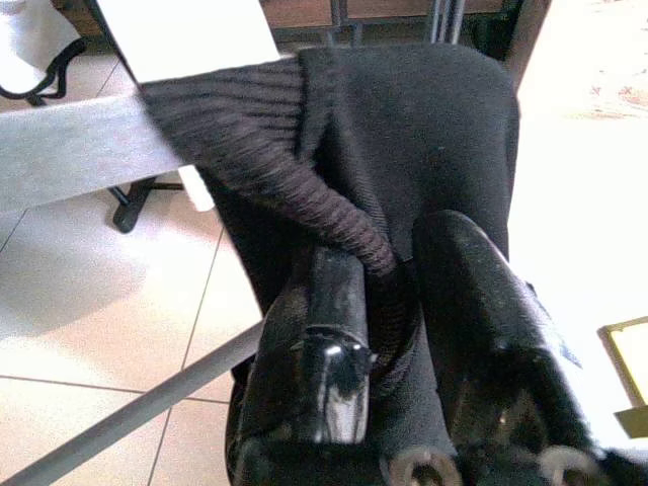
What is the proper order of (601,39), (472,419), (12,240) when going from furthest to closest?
1. (12,240)
2. (601,39)
3. (472,419)

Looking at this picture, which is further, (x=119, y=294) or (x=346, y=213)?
(x=119, y=294)

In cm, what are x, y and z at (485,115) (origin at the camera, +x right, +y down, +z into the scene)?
(4.1, -3.1, 10.2)

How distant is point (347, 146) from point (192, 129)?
0.032 meters

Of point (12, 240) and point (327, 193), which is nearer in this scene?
point (327, 193)

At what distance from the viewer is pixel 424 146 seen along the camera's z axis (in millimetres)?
98

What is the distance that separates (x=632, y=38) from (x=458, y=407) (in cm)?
93.6

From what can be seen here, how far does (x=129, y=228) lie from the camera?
3.337 ft

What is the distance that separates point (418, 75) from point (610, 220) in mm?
906

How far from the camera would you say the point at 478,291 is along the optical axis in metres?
0.063

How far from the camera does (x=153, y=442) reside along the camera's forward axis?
761 mm

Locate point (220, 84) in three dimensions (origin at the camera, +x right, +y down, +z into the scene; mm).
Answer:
(-16, -25, 64)

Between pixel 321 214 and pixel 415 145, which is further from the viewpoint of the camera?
pixel 415 145

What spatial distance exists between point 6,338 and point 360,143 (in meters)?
1.054

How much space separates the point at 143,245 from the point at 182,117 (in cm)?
102.2

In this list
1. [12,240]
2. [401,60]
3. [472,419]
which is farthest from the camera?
[12,240]

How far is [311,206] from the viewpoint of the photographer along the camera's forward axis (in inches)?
2.72

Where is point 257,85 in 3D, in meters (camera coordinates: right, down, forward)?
(-0.011, -0.026, 0.067)

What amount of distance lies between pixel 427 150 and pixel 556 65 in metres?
0.863

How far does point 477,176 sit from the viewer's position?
0.341ft

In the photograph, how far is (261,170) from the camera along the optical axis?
0.066 meters

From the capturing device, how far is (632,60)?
0.760 m

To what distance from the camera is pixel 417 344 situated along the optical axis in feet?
0.301
